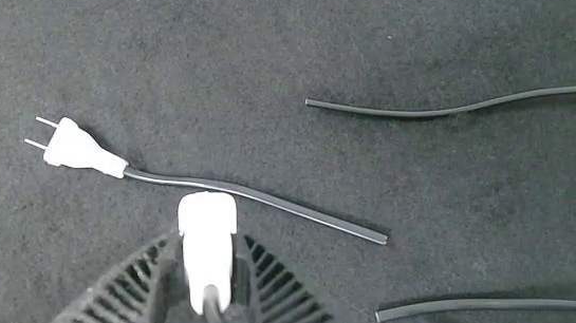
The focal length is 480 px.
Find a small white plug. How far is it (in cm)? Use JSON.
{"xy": [72, 147], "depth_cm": 24.1}
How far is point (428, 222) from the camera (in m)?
0.21
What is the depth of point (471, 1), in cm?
21.1
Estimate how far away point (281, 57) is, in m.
0.23
